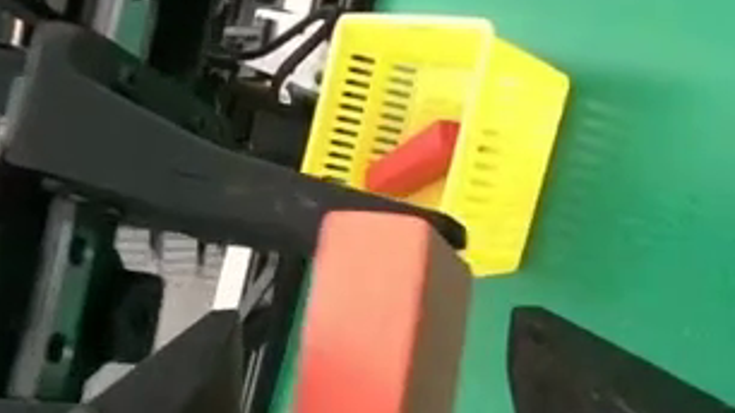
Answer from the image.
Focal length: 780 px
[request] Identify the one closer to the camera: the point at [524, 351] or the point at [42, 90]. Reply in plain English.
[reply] The nearer one is the point at [524, 351].
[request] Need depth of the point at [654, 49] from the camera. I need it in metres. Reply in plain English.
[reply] 0.315 metres or so.
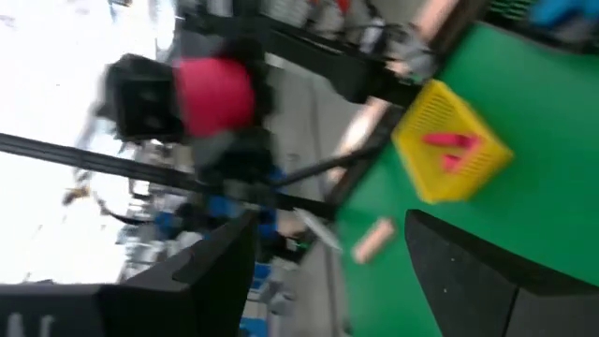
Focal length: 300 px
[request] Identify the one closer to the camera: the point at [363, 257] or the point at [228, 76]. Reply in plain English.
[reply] The nearer one is the point at [228, 76].
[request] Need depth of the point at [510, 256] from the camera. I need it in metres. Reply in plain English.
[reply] 0.070 metres or so.
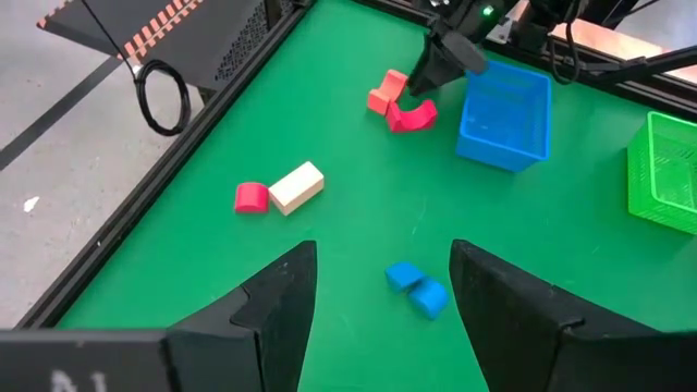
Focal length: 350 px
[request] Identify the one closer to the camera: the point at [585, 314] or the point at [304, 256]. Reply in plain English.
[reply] The nearer one is the point at [585, 314].
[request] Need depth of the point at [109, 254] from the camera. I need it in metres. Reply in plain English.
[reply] 0.375 metres or so.
